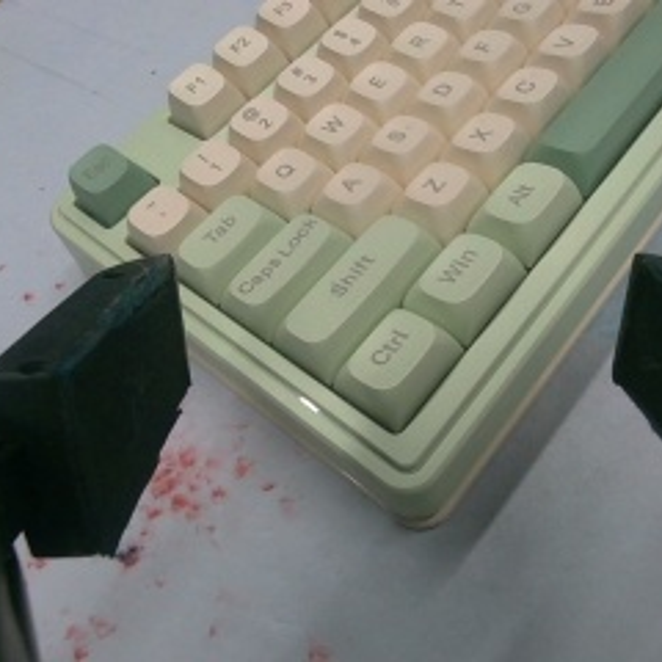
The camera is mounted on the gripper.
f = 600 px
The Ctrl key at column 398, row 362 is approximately 21 millimeters in width.
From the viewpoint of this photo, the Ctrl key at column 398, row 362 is 119 millimeters away.
